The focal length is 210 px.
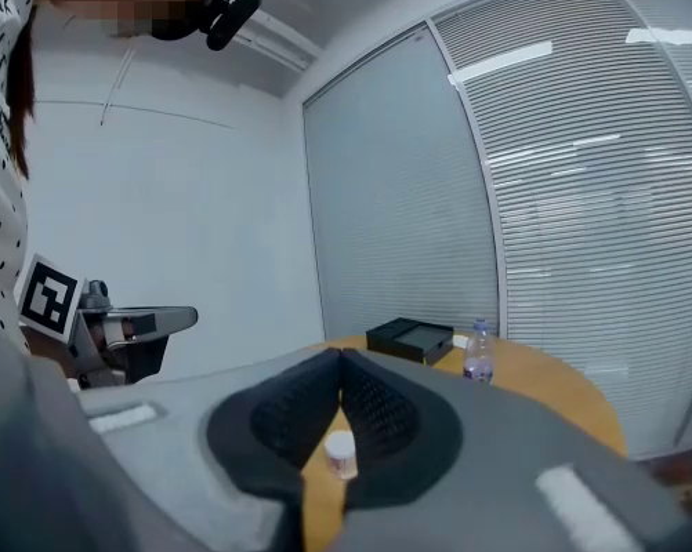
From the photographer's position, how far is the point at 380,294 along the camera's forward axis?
117.9 centimetres

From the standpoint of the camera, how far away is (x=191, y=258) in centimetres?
108.0

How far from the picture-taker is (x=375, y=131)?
103.2cm

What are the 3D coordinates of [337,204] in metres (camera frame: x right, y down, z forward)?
(-0.054, -0.462, 1.296)

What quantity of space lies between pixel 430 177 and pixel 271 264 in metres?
1.179

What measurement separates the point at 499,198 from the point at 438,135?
42.0 centimetres

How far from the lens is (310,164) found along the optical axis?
1417 millimetres

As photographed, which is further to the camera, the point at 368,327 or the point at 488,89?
the point at 368,327

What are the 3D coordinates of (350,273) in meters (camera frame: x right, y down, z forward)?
(0.026, -0.012, 1.306)

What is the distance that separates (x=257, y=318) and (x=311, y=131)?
1.456 metres

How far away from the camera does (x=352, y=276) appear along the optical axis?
4.235ft

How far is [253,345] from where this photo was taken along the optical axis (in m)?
1.333

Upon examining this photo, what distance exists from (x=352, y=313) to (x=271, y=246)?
0.761 meters

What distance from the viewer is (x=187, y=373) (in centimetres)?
102.7

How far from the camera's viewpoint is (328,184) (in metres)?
1.326

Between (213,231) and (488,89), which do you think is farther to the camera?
(213,231)

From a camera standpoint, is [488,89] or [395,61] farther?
[395,61]

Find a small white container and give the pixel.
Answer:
(339, 454)
